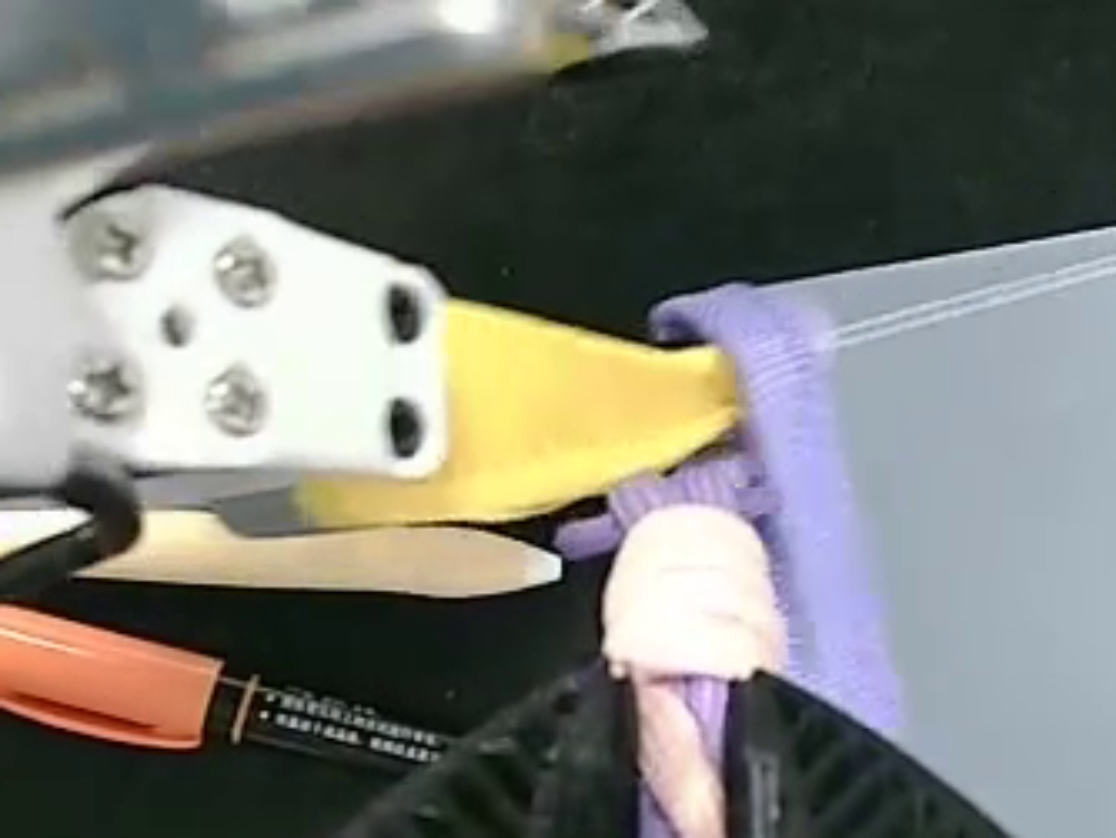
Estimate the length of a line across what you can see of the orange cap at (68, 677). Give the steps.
Physical size ~ 1.6 cm
Edges: (56, 727), (82, 627)
Size in the image = sqrt((82 - 56)**2 + (727 - 627)**2) = 103 px
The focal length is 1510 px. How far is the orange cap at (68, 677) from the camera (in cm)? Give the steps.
Distance from the camera = focal length * physical size / size in the image = 1510 * 1.6 / 103 = 23.5 cm
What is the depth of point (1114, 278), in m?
0.259
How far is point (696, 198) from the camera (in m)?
0.252
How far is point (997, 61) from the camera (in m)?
0.264
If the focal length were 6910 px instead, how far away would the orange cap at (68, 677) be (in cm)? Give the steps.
Distance from the camera = focal length * physical size / size in the image = 6910 * 1.6 / 103 = 107.3 cm
